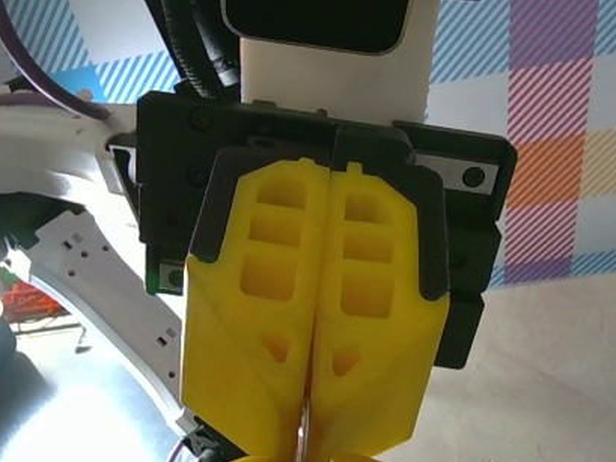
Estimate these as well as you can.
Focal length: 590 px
Give the 3D distance separating the surface at <598, 184> and the surface at <137, 57>. Use metres.

Approximately 0.555 meters.

distance from camera to the surface at <598, 184> (metres)?

Estimated at 0.725 meters.

Checking: how far is the surface at <133, 407> from the surface at <152, 386> (metres)?

About 0.254 meters, straight-line.

For this image, is the surface at <256, 274> less than 0.06 meters away from the camera? Answer yes or no.

No.

